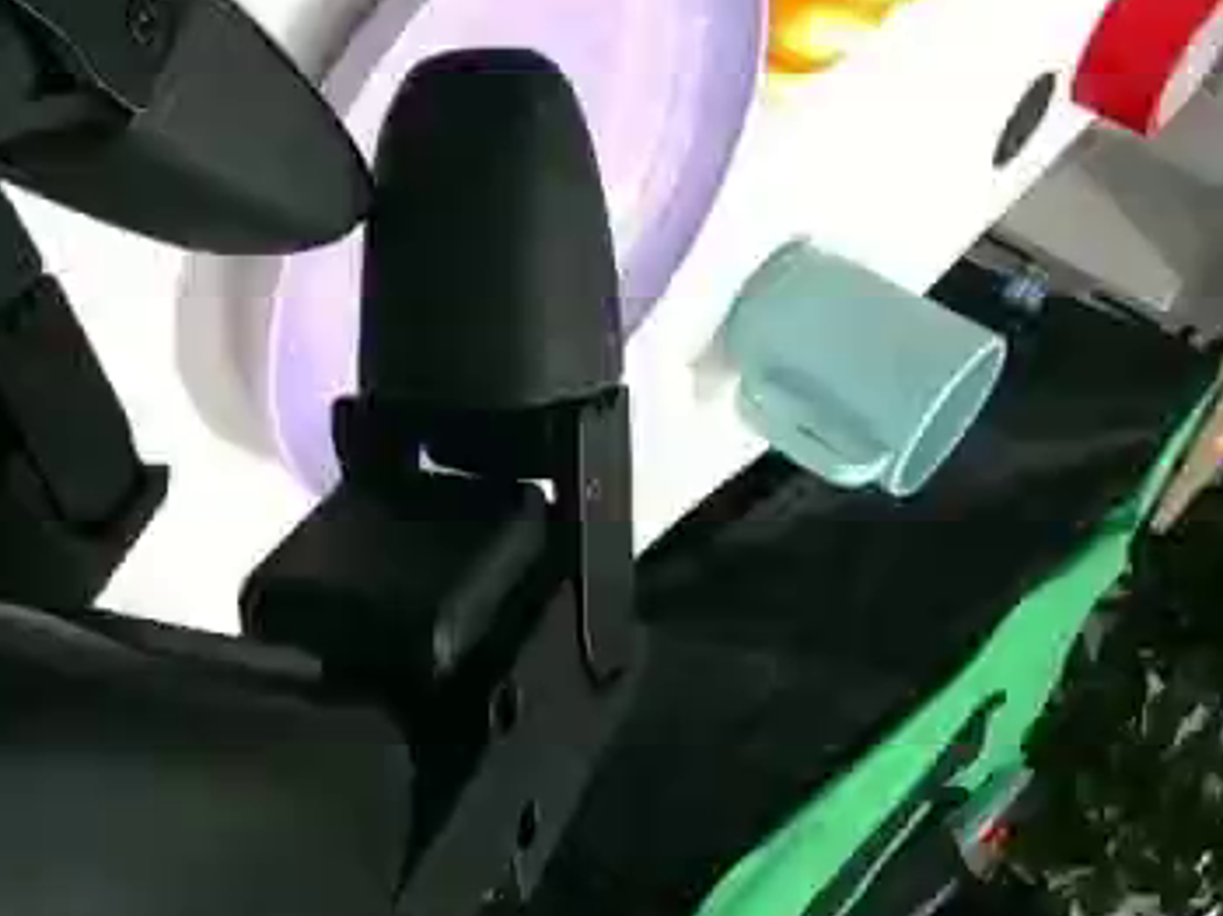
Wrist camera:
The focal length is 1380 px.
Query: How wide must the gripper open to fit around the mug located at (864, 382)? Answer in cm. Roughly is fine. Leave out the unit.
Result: 11
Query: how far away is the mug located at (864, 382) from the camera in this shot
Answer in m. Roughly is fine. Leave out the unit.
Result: 0.55
